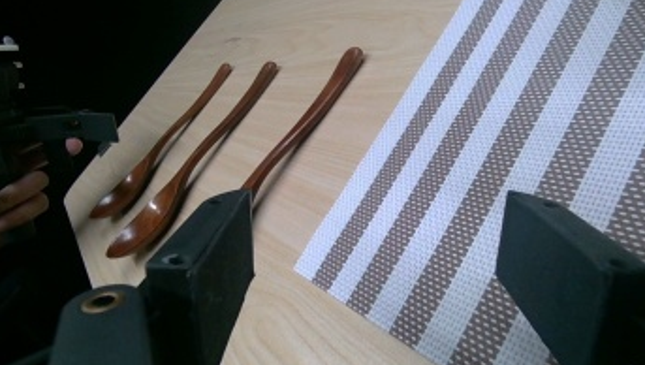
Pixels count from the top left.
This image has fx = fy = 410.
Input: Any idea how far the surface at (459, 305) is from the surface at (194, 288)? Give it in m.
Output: 0.085 m
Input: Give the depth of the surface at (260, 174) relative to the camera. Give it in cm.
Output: 22.2 cm
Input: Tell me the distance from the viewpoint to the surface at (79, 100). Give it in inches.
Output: 41.0 in
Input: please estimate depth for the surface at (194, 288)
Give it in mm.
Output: 67 mm
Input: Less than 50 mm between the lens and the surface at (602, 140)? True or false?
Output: false
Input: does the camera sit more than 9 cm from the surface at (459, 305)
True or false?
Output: true
